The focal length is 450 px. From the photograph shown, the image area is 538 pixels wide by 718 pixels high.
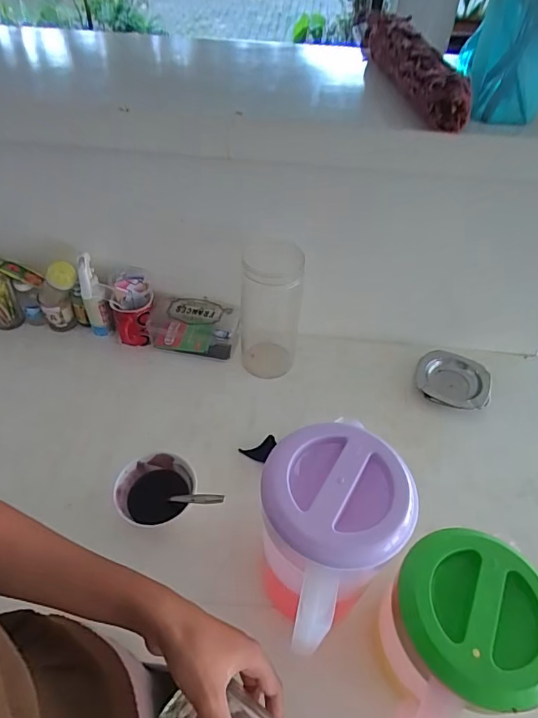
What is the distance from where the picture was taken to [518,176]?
614mm

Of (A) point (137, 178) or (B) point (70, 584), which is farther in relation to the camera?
(A) point (137, 178)

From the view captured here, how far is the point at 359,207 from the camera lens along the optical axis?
26.58 inches

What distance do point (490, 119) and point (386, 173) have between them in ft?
0.458

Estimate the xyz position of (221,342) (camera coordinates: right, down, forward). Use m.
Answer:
(-0.078, -0.028, 0.750)

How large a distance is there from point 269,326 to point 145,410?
259 mm

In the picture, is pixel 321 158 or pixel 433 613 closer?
pixel 433 613

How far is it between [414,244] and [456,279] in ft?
0.338

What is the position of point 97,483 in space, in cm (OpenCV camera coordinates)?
(-23.6, 17.2, 62.3)

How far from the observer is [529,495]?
62.8cm

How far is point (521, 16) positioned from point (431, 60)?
0.101 metres

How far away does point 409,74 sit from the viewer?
576 millimetres

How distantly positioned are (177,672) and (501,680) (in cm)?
25.0

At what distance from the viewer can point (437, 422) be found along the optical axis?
71.1cm

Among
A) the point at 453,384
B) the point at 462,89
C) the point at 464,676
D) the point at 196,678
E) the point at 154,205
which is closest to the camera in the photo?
the point at 196,678

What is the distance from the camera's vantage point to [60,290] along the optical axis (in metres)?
0.768

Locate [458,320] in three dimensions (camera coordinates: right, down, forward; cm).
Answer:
(34.4, -7.0, 82.4)

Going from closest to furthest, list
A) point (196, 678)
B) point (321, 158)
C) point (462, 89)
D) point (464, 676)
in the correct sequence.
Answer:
point (196, 678), point (464, 676), point (462, 89), point (321, 158)

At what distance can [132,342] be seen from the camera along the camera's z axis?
2.591 feet

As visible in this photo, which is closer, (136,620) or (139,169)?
(136,620)

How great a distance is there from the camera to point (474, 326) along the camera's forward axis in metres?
0.822

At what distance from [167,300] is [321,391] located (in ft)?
1.017

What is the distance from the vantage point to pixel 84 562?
35.1cm
